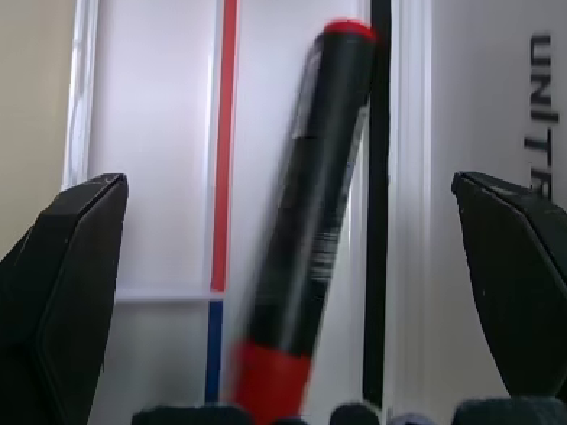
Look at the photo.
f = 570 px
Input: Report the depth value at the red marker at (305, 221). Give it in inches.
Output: It's roughly 5.8 inches from the lens.
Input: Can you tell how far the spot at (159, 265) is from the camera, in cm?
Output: The spot at (159, 265) sits about 14.4 centimetres away.
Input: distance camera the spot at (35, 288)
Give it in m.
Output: The camera is 0.081 metres from the spot at (35, 288).
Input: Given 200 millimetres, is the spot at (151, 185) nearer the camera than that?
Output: yes
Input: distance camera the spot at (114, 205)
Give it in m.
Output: 0.112 metres, roughly.
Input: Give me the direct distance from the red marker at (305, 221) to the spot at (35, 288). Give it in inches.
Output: Around 3.1 inches.
